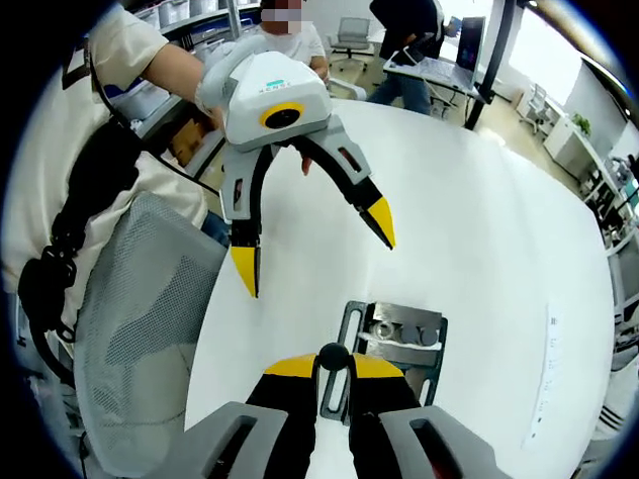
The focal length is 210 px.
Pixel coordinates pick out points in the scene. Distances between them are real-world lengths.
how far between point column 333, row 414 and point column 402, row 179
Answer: 0.370 metres
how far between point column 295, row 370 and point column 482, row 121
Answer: 3.057 metres
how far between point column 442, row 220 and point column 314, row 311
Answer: 0.240 metres
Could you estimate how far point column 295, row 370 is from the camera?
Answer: 0.079 metres
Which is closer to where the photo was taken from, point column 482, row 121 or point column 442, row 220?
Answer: point column 442, row 220
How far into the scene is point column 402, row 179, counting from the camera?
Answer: 0.344 metres
